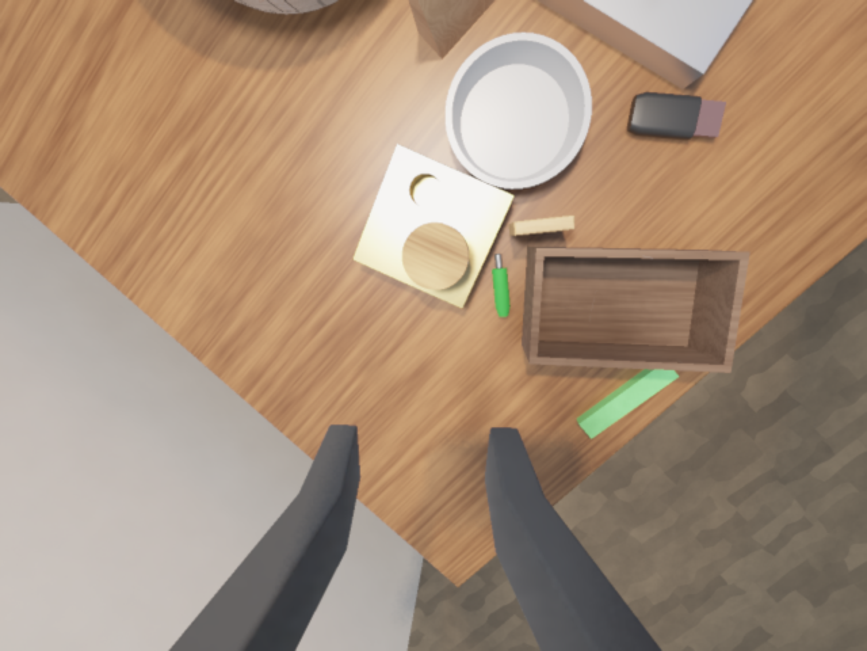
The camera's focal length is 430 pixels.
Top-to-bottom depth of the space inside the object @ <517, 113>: 0.024 m
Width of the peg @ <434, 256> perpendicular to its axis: 0.042 m
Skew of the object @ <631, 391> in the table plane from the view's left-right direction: 42 degrees
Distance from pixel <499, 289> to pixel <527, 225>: 0.062 m
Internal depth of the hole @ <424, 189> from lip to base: 0.023 m
